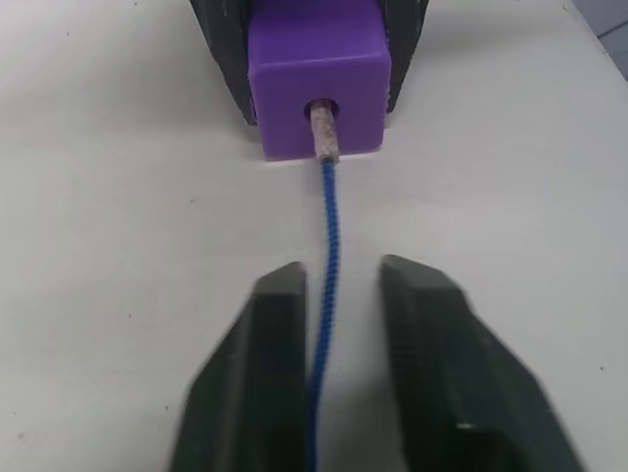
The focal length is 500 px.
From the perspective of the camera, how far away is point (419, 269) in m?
0.09

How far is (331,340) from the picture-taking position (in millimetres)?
97

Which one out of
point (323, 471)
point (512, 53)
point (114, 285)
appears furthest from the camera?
point (512, 53)

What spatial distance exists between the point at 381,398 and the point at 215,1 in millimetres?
85

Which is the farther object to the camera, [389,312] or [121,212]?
[121,212]

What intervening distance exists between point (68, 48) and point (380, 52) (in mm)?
101

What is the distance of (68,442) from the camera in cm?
9.4

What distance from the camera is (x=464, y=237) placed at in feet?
0.36

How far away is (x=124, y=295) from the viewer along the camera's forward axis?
107 millimetres

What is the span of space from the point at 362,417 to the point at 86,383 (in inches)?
2.19

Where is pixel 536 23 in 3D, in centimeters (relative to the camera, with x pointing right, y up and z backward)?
(6.3, 6.1, -14.1)

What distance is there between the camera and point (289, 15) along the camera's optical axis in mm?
104

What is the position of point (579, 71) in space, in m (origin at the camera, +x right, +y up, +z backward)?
(0.071, 0.044, -0.132)

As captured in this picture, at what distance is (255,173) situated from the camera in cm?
12.0

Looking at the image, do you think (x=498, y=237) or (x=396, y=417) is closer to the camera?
(x=396, y=417)

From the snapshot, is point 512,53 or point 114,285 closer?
point 114,285

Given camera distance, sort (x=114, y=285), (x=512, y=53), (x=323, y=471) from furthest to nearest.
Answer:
1. (x=512, y=53)
2. (x=114, y=285)
3. (x=323, y=471)

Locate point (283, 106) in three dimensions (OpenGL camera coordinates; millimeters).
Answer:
(-7, 27, -105)

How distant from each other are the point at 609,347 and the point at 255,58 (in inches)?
3.56

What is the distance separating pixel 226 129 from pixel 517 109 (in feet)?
0.24

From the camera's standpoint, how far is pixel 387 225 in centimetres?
11.1

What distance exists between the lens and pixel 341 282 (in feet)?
0.34

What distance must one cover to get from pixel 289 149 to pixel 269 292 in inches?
1.75
